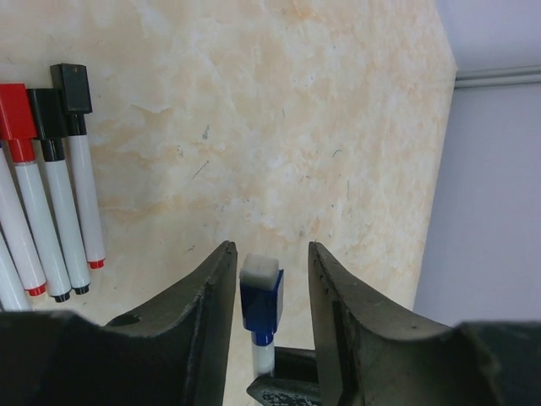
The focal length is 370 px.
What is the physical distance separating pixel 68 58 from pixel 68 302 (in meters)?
0.126

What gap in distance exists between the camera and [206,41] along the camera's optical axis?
245 mm

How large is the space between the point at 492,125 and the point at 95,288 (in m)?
0.818

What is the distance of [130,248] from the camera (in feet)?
0.719

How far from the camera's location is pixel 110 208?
0.206 meters

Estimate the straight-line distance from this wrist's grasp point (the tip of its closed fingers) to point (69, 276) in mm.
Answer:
113

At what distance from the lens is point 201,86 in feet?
0.808

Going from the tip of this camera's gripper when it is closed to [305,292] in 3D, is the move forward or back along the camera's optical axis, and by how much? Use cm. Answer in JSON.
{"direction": "back", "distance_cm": 5.0}

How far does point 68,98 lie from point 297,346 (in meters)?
0.311

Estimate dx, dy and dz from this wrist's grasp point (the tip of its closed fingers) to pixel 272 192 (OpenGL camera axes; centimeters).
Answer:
(0.1, 2.9, -17.1)

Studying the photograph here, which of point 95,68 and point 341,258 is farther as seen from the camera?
point 341,258

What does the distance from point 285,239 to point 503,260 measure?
1.818ft

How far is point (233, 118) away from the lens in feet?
0.898

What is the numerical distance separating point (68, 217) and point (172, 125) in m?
0.085

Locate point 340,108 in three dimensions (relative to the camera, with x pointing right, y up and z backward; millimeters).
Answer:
(76, 102, -396)

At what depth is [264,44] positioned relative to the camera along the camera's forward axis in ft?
0.950

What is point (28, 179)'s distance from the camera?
16.5 cm

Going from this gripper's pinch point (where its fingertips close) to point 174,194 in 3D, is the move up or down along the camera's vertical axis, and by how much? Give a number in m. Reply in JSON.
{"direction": "up", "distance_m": 0.025}

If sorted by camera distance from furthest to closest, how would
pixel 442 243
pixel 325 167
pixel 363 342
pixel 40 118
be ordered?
pixel 442 243 > pixel 325 167 > pixel 40 118 > pixel 363 342

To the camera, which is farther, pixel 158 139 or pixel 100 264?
pixel 158 139

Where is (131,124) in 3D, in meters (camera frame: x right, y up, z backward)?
(-0.080, 0.045, -0.210)

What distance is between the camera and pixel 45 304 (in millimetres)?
185

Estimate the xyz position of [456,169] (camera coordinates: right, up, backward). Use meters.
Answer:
(0.397, 0.071, -0.776)

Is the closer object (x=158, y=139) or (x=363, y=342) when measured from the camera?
(x=363, y=342)

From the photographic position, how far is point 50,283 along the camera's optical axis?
0.180 meters

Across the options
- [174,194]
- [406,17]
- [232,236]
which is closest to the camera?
[174,194]

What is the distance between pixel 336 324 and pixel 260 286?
0.056 meters
